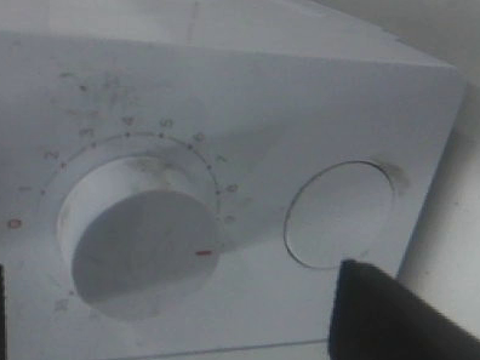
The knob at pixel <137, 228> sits 1.0 inches from the gripper's fingertips.
